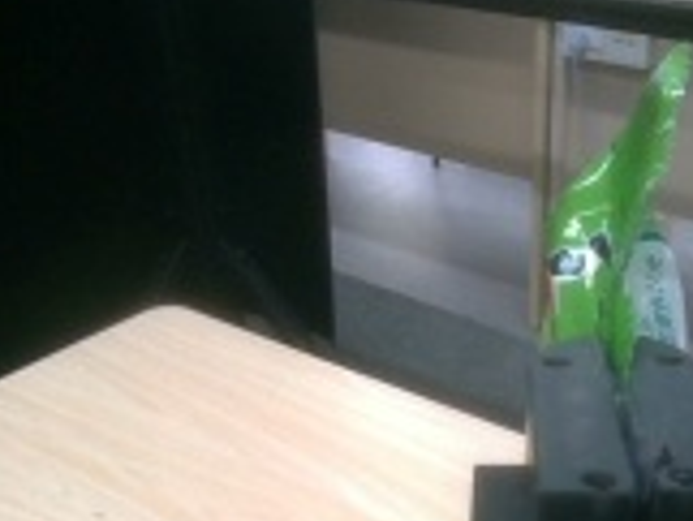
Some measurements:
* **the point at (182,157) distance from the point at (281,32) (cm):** 29
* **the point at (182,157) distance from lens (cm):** 166
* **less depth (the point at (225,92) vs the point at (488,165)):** point at (225,92)
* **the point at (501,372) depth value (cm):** 181
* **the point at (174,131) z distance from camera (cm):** 165
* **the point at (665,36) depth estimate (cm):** 108
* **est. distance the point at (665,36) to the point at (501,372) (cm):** 88
